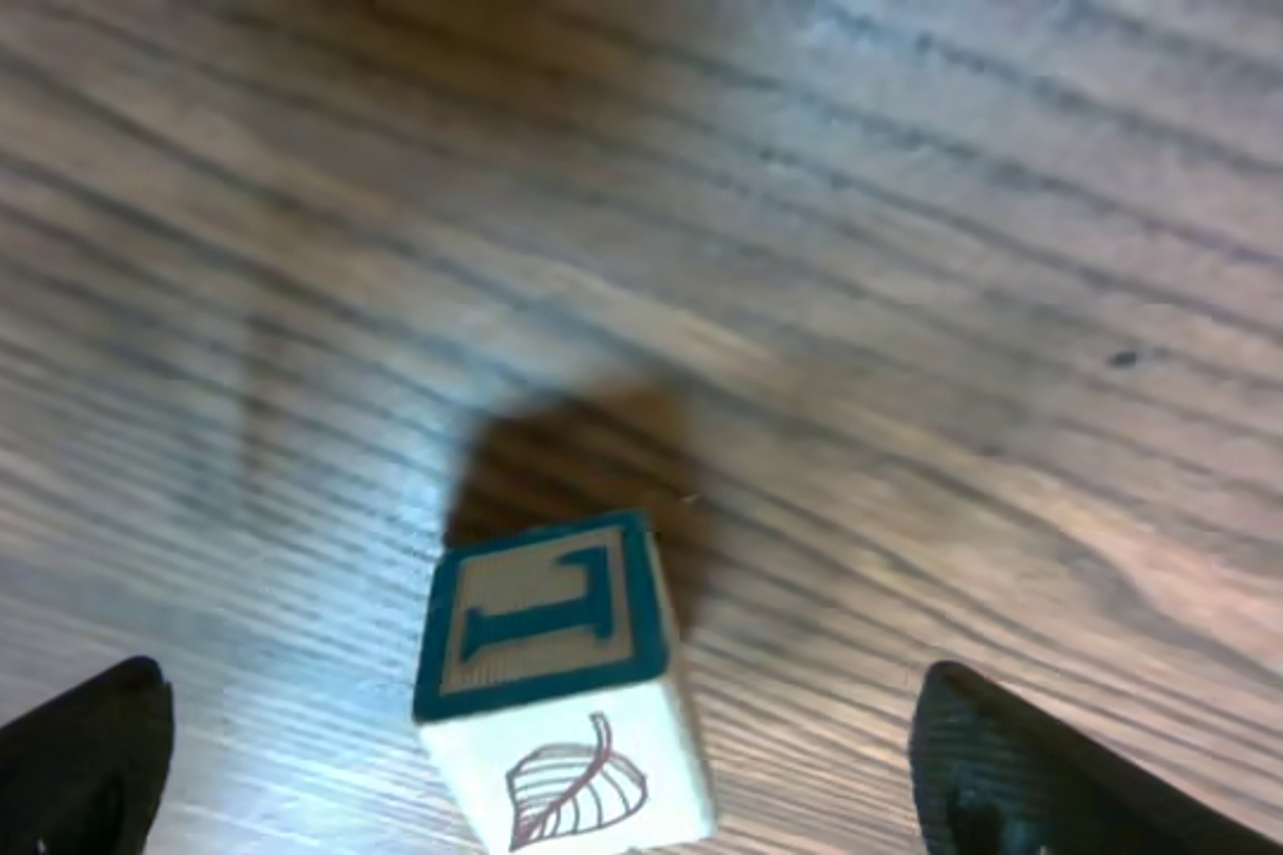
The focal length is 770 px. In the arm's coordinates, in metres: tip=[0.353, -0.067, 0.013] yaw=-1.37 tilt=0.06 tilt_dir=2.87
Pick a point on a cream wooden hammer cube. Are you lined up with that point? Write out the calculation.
Cream wooden hammer cube: pixel (552, 713)
Going straight down, the gripper lands at: (522, 702)
Offset right in the image: about 0.004 m
Offset up in the image: about 0.007 m
Image right, in the arm's axes = (cos(yaw), sin(yaw)) = (cos(-1.37), sin(-1.37)) = (0.199, -0.980)
Image up, in the arm's axes = (-sin(yaw), cos(yaw)) = (0.980, 0.199)
Move = offset right * image right + offset up * image up = 0.004 * (0.199, -0.980) + 0.007 * (0.980, 0.199) = (0.008, -0.003) m
Goal = tip + move = (0.353, -0.067) + (0.008, -0.003) = (0.361, -0.070) m
Distance to move = sqrt(0.008^2 + (-0.003)^2) = 0.009 m
Lined up (within 0.02 m)? 0.009 < 0.02, so yes
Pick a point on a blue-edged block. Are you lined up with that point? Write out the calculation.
Blue-edged block: pixel (552, 628)
Going straight down, the gripper lands at: (522, 702)
Offset right in the image: about 0.004 m
Offset up in the image: about 0.010 m
Image right, in the arm's axes = (cos(yaw), sin(yaw)) = (cos(-1.37), sin(-1.37)) = (0.199, -0.980)
Image up, in the arm's axes = (-sin(yaw), cos(yaw)) = (0.980, 0.199)
Move = offset right * image right + offset up * image up = 0.004 * (0.199, -0.980) + 0.010 * (0.980, 0.199) = (0.011, -0.002) m
Goal = tip + move = (0.353, -0.067) + (0.011, -0.002) = (0.364, -0.069) m
Distance to move = sqrt(0.011^2 + (-0.002)^2) = 0.011 m
Lined up (within 0.02 m)? 0.011 < 0.02, so yes
